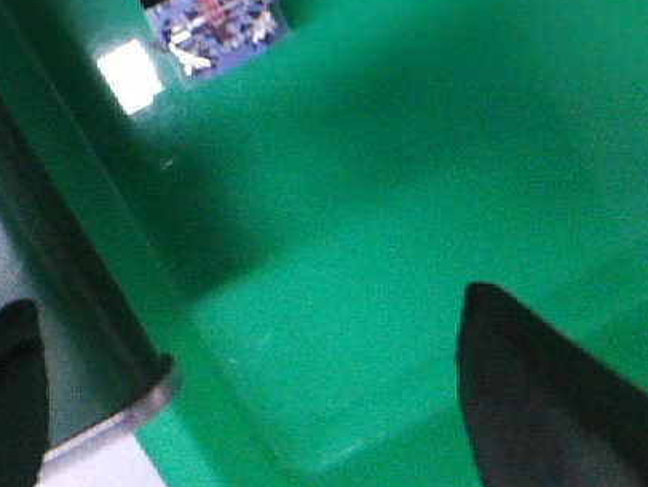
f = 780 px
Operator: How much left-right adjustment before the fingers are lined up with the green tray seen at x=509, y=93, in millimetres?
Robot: 77 millimetres to the right.
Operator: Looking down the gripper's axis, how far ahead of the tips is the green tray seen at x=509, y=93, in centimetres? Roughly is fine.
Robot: 13 centimetres.
